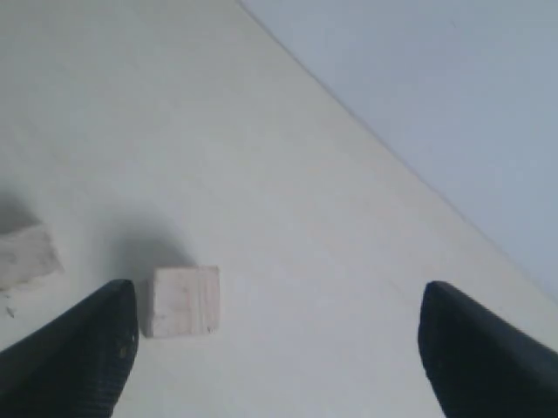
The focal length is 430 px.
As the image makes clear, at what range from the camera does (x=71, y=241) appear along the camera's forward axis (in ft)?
1.16

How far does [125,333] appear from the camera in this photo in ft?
0.36

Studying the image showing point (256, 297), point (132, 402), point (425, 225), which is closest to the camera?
point (132, 402)

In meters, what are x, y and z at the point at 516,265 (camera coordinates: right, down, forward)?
(0.288, 0.089, 0.524)

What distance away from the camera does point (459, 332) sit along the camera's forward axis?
0.10 meters

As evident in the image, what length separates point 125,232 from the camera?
1.219 ft

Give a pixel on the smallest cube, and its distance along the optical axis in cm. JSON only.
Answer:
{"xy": [26, 254], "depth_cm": 30.6}

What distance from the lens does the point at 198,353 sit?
14.24 inches

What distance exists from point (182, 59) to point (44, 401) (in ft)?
1.37

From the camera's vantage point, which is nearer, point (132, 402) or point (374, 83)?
point (132, 402)

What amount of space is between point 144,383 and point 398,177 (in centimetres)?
33.9

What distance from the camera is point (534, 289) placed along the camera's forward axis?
1.706 ft

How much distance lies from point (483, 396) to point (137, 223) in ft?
1.09

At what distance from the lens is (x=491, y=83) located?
38.3 centimetres

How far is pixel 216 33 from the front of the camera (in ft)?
1.57

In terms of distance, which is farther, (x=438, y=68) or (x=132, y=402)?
(x=438, y=68)

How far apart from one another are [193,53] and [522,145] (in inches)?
13.39

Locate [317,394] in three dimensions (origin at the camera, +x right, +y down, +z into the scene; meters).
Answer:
(0.036, 0.181, 0.386)
